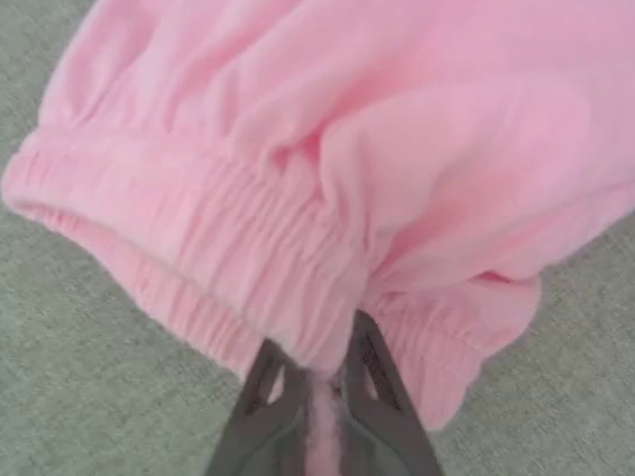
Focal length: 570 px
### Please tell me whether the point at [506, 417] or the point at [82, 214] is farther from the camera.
the point at [506, 417]

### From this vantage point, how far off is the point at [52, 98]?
12.6 centimetres

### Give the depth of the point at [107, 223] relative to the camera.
11.0 centimetres

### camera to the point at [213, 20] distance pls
12.4 centimetres

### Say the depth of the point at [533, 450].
14.0 centimetres

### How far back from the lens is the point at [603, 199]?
12.8 centimetres

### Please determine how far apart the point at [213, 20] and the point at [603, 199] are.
9.7 centimetres

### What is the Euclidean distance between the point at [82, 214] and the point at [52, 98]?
3.2 centimetres

